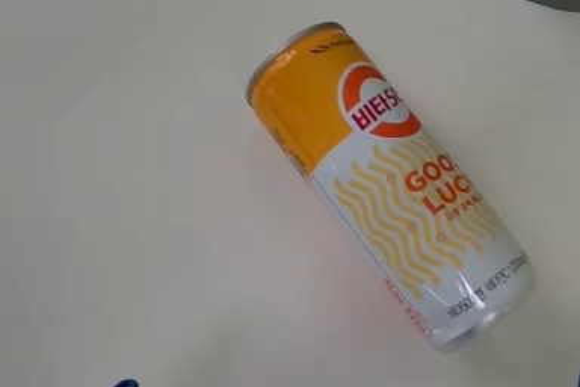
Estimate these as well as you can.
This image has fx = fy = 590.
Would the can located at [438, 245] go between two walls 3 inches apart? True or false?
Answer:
true
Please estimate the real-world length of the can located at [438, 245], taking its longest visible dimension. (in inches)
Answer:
5.1 inches
